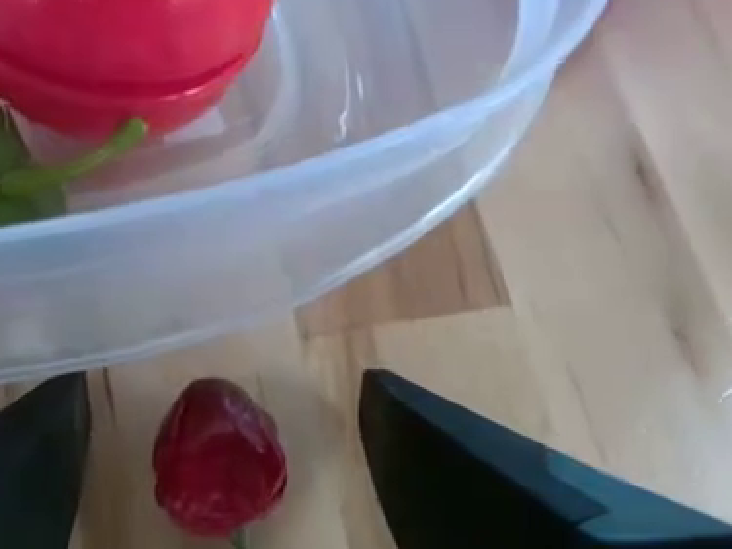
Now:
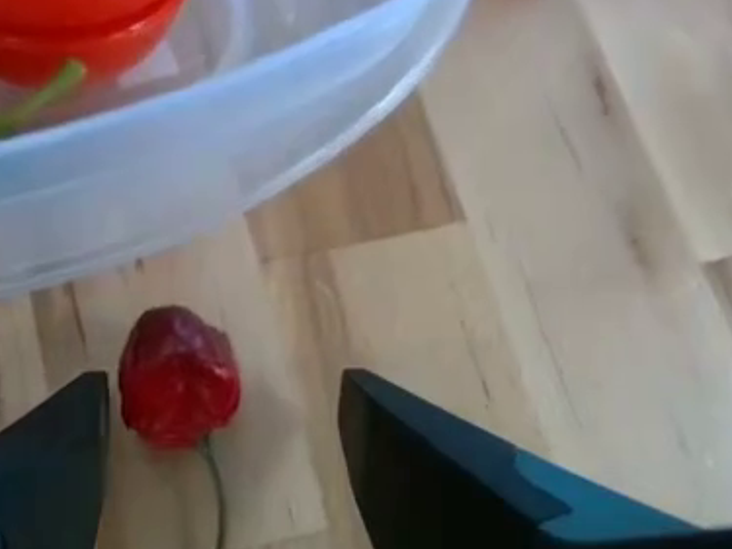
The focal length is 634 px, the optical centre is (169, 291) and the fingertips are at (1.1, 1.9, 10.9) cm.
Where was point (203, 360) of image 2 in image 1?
[247, 443]
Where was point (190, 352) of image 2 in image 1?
[233, 434]
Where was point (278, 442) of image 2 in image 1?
[317, 529]
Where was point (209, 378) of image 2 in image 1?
[252, 463]
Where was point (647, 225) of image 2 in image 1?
[694, 322]
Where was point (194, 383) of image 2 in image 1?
[235, 468]
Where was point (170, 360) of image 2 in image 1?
[211, 441]
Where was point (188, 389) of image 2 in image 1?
[228, 474]
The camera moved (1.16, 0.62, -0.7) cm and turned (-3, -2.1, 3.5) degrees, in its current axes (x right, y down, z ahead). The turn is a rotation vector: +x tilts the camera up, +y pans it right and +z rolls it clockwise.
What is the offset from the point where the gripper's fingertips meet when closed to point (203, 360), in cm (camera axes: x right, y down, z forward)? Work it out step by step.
Match in image 1: (247, 443)
Lens distortion: small
With the camera's turn undone = (247, 443) rotated by (3, 2.1, -3.5) degrees = (278, 403)
Disparity in x = 278 - 203 = 75 px
Pixels from centre = 278 - 169 = 109 px
Depth = (focal length * move right - pixels from centre * move ahead) / disparity = (634 * 1.16 - 109 * (-0.7)) / 75 = (735.44 - (-76.3)) / 75 = 811.74 / 75 = 10.8 cm
Right of the camera = (x - centre x) * depth / focal length = (203 - 169) * 10.8 / 634 = 0.6 cm
Down from the camera = (y - centre y) * depth / focal length = (360 - 291) * 10.8 / 634 = 1.2 cm
From the fingertips = (right, down, depth) - fingertips = (0.6, 1.2, 10.8) - (1.1, 1.9, 10.9) = (-0.5, -0.7, -0.1) cm
Between the fingers? yes
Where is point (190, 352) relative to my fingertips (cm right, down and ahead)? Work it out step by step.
Match in image 1: (233, 434)
Lens distortion: small
With the camera's turn undone = (233, 434) rotated by (3, 2.1, -3.5) degrees = (263, 395)
Disparity in x = 263 - 190 = 73 px
Pixels from centre = 263 - 169 = 94 px
Depth = (focal length * move right - pixels from centre * move ahead) / disparity = (634 * 1.16 - 94 * (-0.7)) / 73 = (735.44 - (-65.8)) / 73 = 801.24 / 73 = 11.0 cm
Right of the camera = (x - centre x) * depth / focal length = (190 - 169) * 11.0 / 634 = 0.4 cm
Down from the camera = (y - centre y) * depth / focal length = (352 - 291) * 11.0 / 634 = 1.1 cm
From the fingertips = (right, down, depth) - fingertips = (0.4, 1.1, 11.0) - (1.1, 1.9, 10.9) = (-0.7, -0.8, 0.1) cm
Between the fingers? yes
